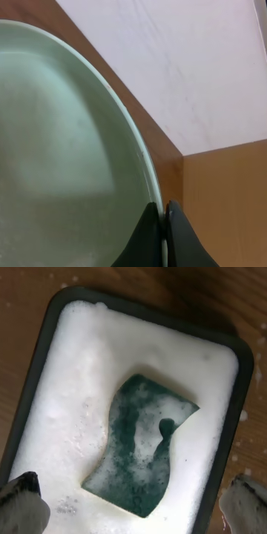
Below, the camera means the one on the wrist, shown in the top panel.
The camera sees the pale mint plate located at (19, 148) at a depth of 13 centimetres.
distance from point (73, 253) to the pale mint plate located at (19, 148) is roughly 6 centimetres
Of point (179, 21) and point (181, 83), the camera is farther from point (181, 83).
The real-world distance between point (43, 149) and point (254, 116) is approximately 71 centimetres.
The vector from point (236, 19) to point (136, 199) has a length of 51 centimetres.
